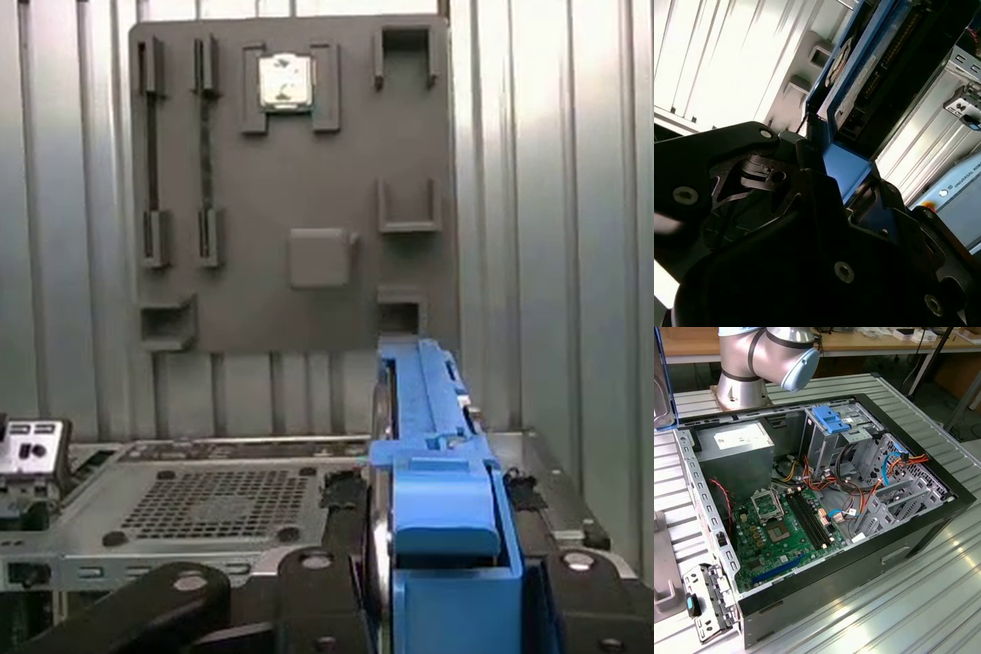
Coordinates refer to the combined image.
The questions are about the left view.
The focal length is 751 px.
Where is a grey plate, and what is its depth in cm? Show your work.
Pixel: (289, 182)
Edges: (289, 17), (299, 351)
Size in the image = √((299 - 289)² + (351 - 17)²) = 334 px
Physical size ≈ 21.8 cm
Distance = focal length · physical size / size in the image = 751 · 21.8 / 334 = 49.0 cm
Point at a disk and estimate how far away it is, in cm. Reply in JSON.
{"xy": [422, 400], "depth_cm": 19.4}
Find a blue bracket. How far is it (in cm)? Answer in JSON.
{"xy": [445, 503], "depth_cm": 12.5}
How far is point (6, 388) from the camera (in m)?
0.504
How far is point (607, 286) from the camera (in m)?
0.495
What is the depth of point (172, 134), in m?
0.486
